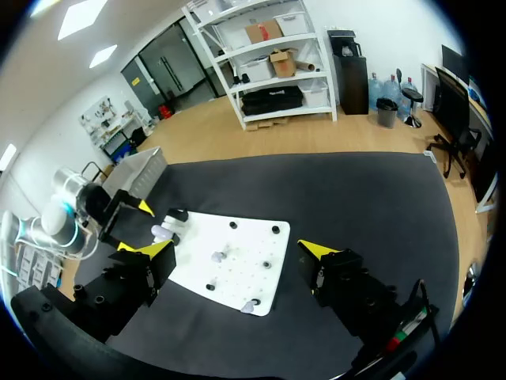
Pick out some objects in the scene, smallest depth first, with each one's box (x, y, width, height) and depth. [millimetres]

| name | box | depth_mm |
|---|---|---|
| white pegboard | [162, 211, 128, 105] | 264 |
| white storage box | [103, 147, 65, 53] | 546 |
| black cabinet | [334, 55, 34, 60] | 1197 |
| cardboard box | [270, 48, 26, 30] | 1226 |
| white metal shelf | [230, 70, 97, 23] | 1308 |
| white storage box | [240, 55, 35, 27] | 1388 |
| white storage box | [298, 80, 32, 28] | 1464 |
| white metal shelf | [244, 105, 89, 18] | 1676 |
| black bag | [242, 86, 61, 30] | 1813 |
| black bag | [130, 127, 16, 21] | 3592 |

